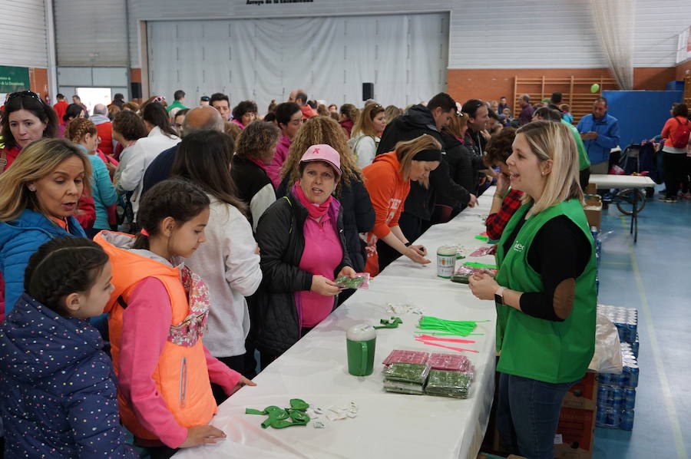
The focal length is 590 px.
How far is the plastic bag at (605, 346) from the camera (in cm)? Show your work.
Edges: (607, 317), (598, 373)
Physical size: about 27.4 cm
Apparent size = sqrt((607 - 598)^2 + (373 - 317)^2) = 57 px
Depth = focal length * physical size / apparent size = 590 * 27.4 / 57 = 283.6 cm
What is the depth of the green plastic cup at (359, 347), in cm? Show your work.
Edges: (361, 323), (361, 376)
Physical size: about 17.6 cm
Apparent size = 376 - 323 = 53 px
Depth = focal length * physical size / apparent size = 590 * 17.6 / 53 = 195.9 cm
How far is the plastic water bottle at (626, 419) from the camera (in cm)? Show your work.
Edges: (627, 410), (627, 431)
Physical size: about 11.2 cm
Apparent size = 431 - 410 = 21 px
Depth = focal length * physical size / apparent size = 590 * 11.2 / 21 = 314.7 cm
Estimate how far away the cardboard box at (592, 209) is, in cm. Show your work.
Edges: (594, 194), (592, 228)
Physical size: about 33.4 cm
Apparent size = sqrt((594 - 592)^2 + (228 - 194)^2) = 34 px
Depth = focal length * physical size / apparent size = 590 * 33.4 / 34 = 579.6 cm
